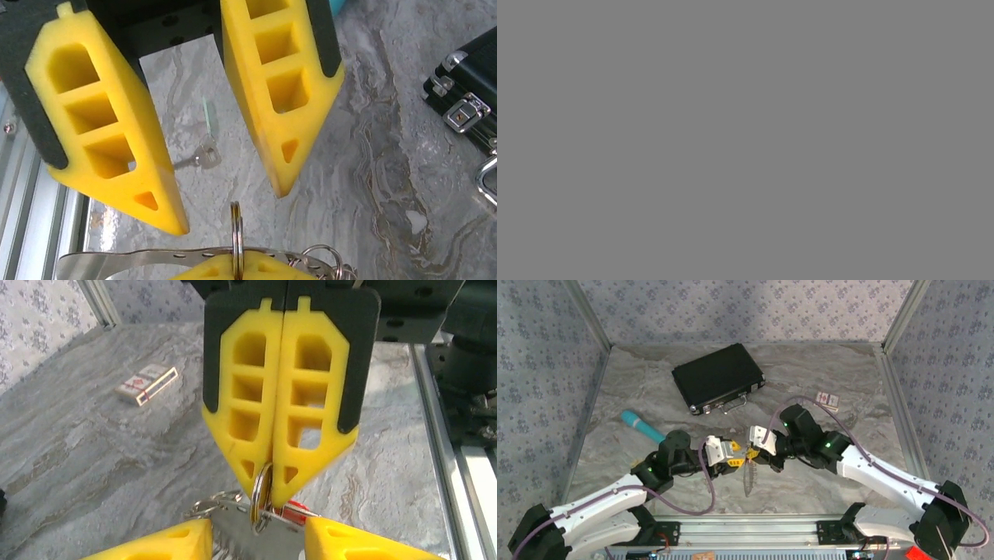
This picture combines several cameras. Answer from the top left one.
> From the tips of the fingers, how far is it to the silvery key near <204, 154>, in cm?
about 23 cm
